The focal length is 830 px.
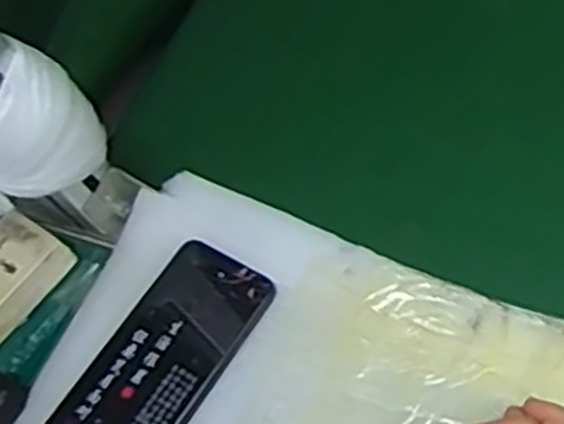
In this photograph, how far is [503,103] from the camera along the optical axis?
30.55 inches

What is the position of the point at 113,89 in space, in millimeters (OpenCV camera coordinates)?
(-139, -106, 770)

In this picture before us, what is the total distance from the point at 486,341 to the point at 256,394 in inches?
5.92

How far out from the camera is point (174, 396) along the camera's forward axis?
55.5 centimetres

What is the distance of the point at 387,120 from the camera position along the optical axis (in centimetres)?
77.5

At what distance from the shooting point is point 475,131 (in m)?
0.784

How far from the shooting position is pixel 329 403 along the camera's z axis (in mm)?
534

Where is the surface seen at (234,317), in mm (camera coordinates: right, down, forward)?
(-27, 69, 567)

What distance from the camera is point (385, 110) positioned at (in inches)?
30.41

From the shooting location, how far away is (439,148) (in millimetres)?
785

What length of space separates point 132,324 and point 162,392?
0.174 feet

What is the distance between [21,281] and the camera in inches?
24.09

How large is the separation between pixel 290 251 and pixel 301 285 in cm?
2.5

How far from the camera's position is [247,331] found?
0.563 meters

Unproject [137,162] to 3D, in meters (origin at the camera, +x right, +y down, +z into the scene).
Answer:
(-0.111, -0.040, 0.717)
